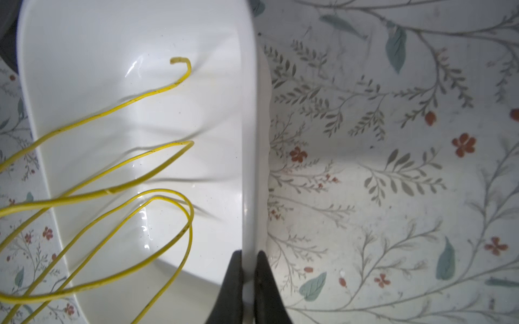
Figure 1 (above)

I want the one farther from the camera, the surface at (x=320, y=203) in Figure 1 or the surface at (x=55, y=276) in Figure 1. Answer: The surface at (x=55, y=276) in Figure 1
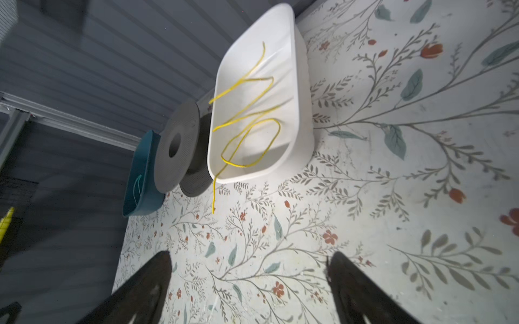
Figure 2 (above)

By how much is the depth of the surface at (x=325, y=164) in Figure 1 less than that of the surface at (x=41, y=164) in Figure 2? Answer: 44.5 centimetres
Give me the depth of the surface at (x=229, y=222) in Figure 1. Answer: 16.6 centimetres
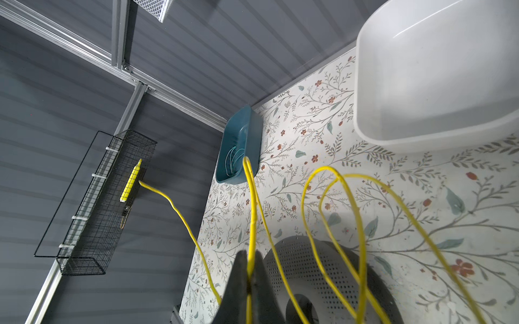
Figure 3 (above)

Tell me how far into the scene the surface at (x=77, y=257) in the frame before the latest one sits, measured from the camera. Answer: 62.2 centimetres
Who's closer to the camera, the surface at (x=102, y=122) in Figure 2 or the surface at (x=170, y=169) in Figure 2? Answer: The surface at (x=170, y=169) in Figure 2
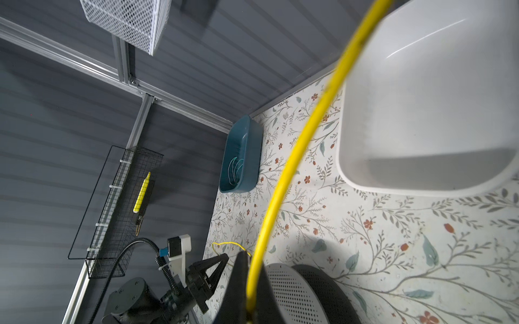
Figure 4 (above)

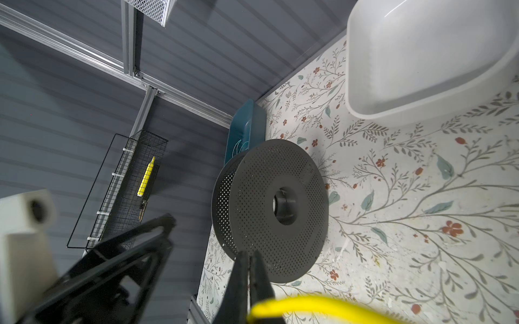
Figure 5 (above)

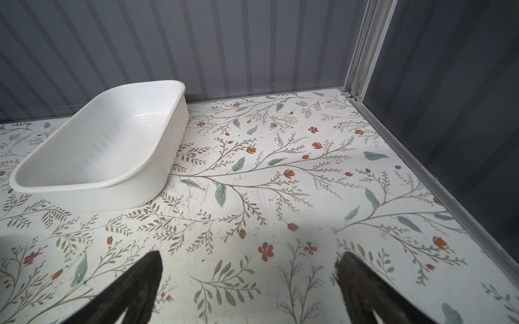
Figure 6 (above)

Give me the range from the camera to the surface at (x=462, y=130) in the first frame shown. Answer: 14.4 centimetres
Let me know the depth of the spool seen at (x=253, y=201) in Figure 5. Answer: 25.8 centimetres
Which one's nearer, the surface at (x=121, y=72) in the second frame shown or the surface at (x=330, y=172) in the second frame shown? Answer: The surface at (x=330, y=172) in the second frame shown
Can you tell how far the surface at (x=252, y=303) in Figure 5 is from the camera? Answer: 6.4 centimetres
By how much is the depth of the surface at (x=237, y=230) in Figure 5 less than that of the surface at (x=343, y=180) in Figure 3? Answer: 8.5 centimetres
